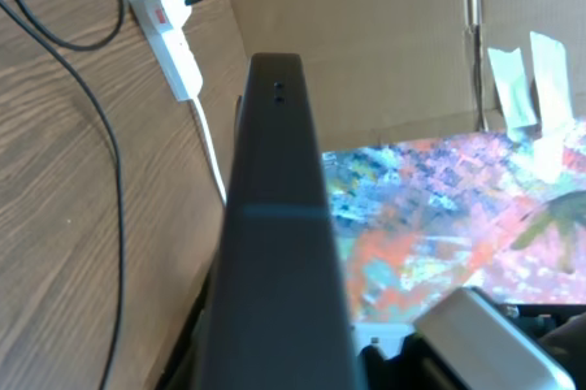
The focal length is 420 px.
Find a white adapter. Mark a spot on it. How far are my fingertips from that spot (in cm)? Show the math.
Where the fingertips would meet: pixel (239, 324), depth ≈ 9.5 cm
White adapter: pixel (157, 0), depth ≈ 50.4 cm
Ahead = object depth - fingertip depth = 50.4 - 9.5 = 40.9 cm
Right of the fingertips ≈ -10.2 cm
Down from the fingertips ≈ -24.2 cm
Total distance = sqrt(ahead^2 + right^2 + down^2) = sqrt(40.9^2 + (-10.2)^2 + (-24.2)^2) = 48.6 cm
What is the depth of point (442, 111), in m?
0.857
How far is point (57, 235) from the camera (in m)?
0.379
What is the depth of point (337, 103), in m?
0.905
